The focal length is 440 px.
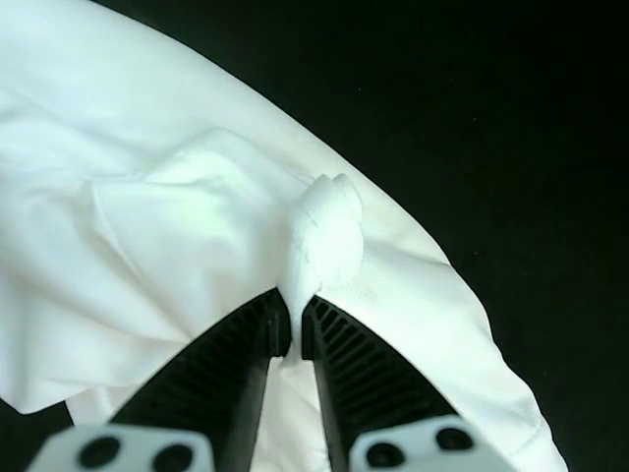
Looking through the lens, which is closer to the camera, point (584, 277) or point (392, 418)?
point (392, 418)

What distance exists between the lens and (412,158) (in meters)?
0.167

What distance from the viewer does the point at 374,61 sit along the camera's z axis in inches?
6.23

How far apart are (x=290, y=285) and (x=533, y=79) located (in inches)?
4.57

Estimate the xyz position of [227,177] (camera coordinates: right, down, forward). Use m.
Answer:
(-0.034, -0.020, 0.153)

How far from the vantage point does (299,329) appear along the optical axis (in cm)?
13.2

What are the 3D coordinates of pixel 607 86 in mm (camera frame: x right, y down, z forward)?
(105, -56, 165)

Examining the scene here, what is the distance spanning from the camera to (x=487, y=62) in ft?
0.526

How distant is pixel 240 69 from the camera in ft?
0.517

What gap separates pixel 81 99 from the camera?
152mm

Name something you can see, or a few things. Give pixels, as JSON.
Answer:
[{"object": "white shirt", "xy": [324, 231]}]

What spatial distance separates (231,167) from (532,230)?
119 mm

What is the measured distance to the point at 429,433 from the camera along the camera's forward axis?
77 mm

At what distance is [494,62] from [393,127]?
1.67 inches

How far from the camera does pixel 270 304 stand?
127 mm

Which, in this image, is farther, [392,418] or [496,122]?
[496,122]

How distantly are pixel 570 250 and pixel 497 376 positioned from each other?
5.8cm

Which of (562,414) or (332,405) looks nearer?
(332,405)
